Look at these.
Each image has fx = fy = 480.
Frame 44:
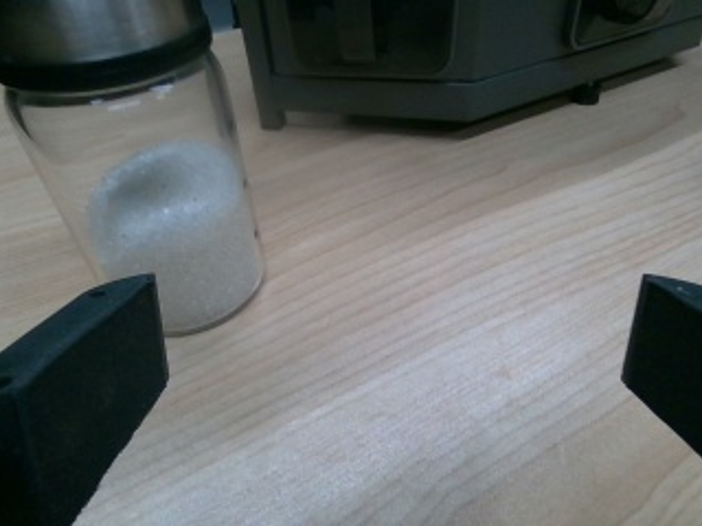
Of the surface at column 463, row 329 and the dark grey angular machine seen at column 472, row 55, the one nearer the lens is the surface at column 463, row 329.
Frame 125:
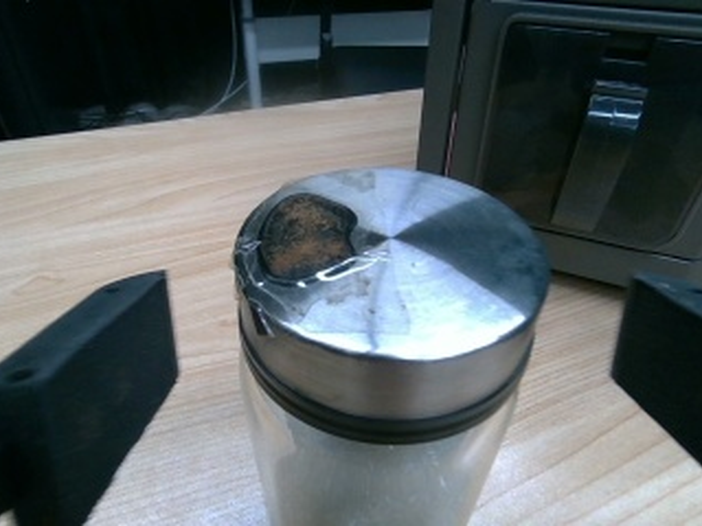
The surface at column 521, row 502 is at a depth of 105 mm.
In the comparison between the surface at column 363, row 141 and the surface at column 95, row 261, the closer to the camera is the surface at column 95, row 261.
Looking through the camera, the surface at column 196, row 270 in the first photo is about 107 mm away.
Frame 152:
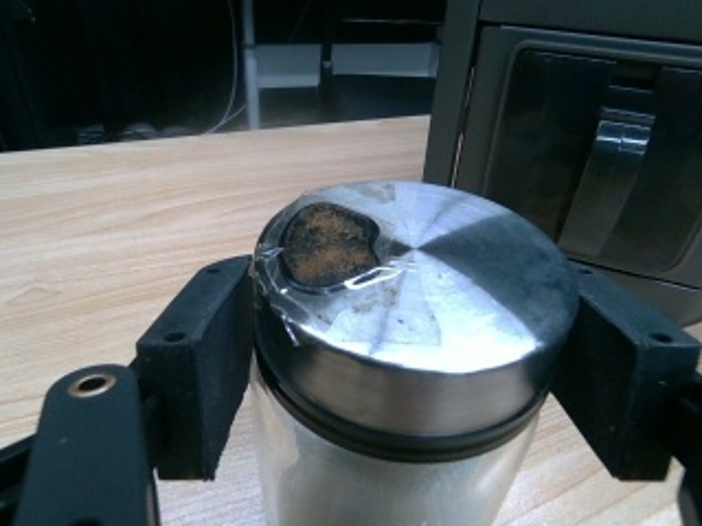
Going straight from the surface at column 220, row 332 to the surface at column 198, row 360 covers 10 mm.
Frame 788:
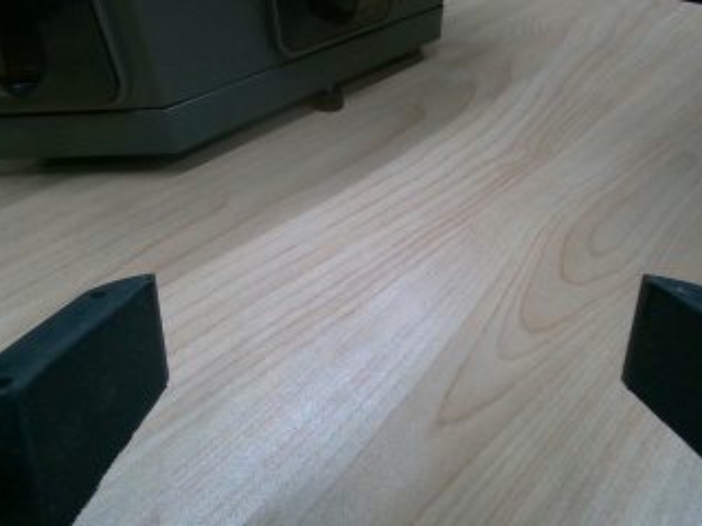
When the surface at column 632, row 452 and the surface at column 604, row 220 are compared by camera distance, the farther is the surface at column 604, row 220.
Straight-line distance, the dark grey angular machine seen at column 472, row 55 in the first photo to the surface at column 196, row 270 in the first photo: 128 mm.
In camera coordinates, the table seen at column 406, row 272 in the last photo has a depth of 118 mm.
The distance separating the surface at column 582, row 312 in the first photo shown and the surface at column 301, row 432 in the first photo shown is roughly 75 mm.
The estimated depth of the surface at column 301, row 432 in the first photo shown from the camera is 97 mm.
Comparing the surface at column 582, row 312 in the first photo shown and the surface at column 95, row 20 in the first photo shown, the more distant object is the surface at column 582, row 312 in the first photo shown.
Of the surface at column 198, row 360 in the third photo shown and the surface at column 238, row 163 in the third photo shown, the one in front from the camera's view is the surface at column 198, row 360 in the third photo shown.
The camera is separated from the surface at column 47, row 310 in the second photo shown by 152 mm.
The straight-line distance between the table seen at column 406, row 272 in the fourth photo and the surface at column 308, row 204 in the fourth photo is 39 mm.
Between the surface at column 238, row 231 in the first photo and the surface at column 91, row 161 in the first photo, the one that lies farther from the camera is the surface at column 238, row 231 in the first photo.
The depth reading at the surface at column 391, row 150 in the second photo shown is 246 mm.
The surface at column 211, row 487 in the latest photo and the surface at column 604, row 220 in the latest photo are 122 mm apart.
